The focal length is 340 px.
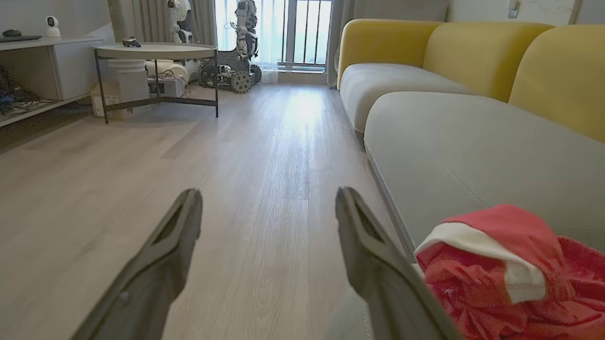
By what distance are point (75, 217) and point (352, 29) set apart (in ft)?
7.849

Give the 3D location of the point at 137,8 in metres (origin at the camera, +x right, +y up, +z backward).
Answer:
(-1.644, 1.616, -3.092)

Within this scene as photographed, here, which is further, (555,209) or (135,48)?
(135,48)

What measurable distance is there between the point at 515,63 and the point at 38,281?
6.481ft

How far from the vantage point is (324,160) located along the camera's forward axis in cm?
170.1

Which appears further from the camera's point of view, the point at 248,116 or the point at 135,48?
the point at 248,116

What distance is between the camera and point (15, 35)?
170.3 cm

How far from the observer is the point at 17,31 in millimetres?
1738

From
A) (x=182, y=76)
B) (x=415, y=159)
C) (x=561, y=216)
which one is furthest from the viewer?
(x=182, y=76)

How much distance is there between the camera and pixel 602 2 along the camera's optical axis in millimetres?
1470

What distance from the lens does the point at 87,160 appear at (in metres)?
1.548

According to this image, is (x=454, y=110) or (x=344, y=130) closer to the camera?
(x=454, y=110)

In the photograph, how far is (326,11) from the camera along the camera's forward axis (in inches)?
144.32

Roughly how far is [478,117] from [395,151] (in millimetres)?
281

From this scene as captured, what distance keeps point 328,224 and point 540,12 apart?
171.6cm

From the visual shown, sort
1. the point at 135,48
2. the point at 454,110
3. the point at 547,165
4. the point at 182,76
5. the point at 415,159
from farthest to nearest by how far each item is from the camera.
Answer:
the point at 182,76 > the point at 135,48 > the point at 454,110 > the point at 415,159 > the point at 547,165

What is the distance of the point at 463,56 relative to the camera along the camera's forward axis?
1992 mm

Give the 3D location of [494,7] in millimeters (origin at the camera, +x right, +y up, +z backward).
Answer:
(1289, 1097, -2320)

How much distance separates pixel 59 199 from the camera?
120.0cm

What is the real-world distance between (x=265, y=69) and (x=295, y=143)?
2.100m

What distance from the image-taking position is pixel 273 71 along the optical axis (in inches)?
146.33

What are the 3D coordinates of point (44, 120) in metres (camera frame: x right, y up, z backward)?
(-1.760, 0.335, -2.094)

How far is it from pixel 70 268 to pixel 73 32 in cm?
223.0
